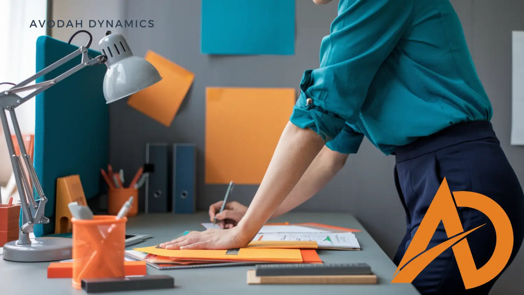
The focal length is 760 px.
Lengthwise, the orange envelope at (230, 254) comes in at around 0.28 m.
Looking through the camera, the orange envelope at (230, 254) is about 1.28 m away.
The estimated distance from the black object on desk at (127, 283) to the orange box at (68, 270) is 0.14 m.
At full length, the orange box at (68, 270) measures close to 0.15 m.
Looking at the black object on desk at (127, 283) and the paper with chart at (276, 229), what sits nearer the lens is the black object on desk.
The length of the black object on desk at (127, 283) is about 0.13 m.
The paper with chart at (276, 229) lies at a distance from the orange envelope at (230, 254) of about 0.39 m.
